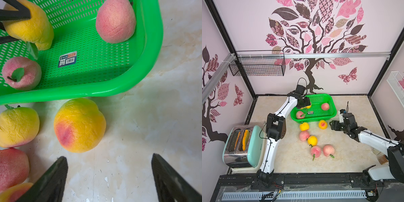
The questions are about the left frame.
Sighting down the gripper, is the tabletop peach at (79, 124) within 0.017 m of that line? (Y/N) N
